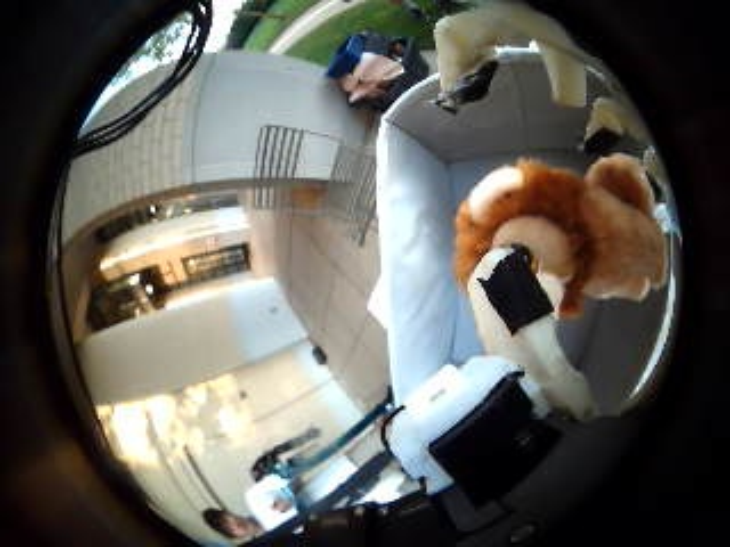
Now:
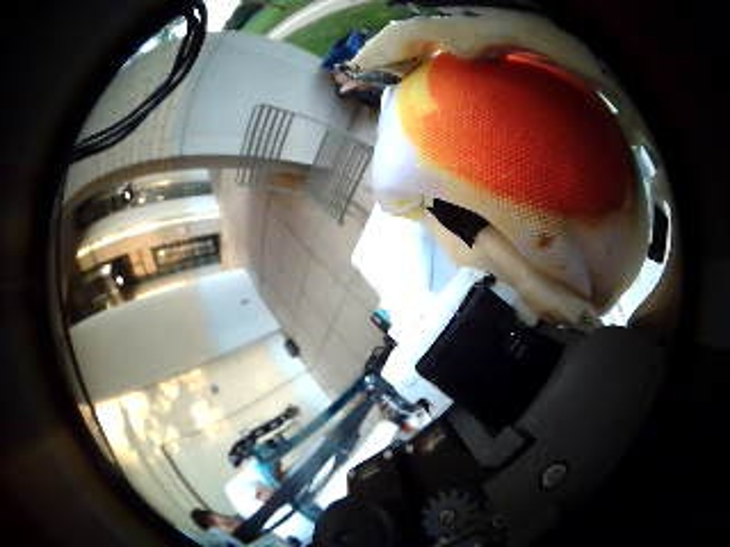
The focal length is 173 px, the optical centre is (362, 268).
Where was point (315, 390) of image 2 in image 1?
[342, 398]
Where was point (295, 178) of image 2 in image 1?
[314, 193]
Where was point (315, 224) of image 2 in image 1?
[338, 237]
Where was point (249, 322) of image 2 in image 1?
[278, 330]
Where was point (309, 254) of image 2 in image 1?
[333, 266]
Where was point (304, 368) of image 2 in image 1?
[331, 376]
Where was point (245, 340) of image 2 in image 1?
[274, 348]
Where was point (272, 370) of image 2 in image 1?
[300, 377]
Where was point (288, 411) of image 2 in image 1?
[310, 431]
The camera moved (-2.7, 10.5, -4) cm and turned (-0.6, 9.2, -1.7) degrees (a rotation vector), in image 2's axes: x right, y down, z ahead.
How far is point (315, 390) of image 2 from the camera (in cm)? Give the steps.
In image 1: (342, 398)
Lens distortion: too large to triangulate
Depth by eye: about 253.1 cm
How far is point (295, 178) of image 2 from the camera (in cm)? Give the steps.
In image 1: (314, 193)
Lens distortion: too large to triangulate
Depth by eye: about 162.1 cm
